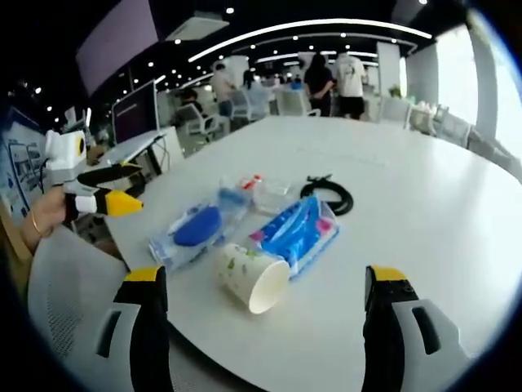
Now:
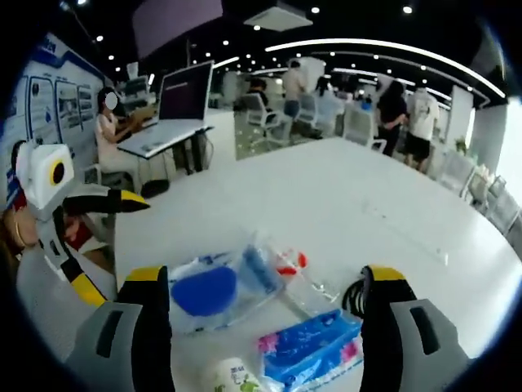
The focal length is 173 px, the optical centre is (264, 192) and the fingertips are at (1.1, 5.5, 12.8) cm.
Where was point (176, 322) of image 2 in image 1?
[184, 256]
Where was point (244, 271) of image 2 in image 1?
[221, 203]
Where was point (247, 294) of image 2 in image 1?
[228, 213]
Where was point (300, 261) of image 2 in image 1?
[256, 177]
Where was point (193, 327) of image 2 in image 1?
[198, 250]
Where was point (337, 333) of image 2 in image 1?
[305, 213]
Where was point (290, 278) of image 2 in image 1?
[253, 189]
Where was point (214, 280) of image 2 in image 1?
[203, 216]
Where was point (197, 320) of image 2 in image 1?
[199, 246]
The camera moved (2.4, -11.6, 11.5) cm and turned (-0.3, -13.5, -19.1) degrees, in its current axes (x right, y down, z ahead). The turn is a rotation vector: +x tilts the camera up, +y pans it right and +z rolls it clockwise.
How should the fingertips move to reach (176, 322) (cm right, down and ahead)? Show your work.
In image 1: (184, 256)
Lens distortion: too large to triangulate
Estimated depth ≈ 16.7 cm
Right of the camera ≈ -12.3 cm
Down from the camera ≈ 18.0 cm
Offset = (right, down, depth) − fingertips = (-12.3, 18.0, 16.7) − (1.1, 5.5, 12.8) = (-13.4, 12.5, 3.9) cm
Between the fingers? no
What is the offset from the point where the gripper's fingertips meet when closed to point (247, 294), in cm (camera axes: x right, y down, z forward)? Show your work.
In image 1: (228, 213)
Lens distortion: too large to triangulate
Estimated depth ≈ 21.4 cm
Right of the camera ≈ -2.4 cm
Down from the camera ≈ 14.4 cm
Offset = (right, down, depth) − fingertips = (-2.4, 14.4, 21.4) − (1.1, 5.5, 12.8) = (-3.5, 8.9, 8.6) cm
Between the fingers? no
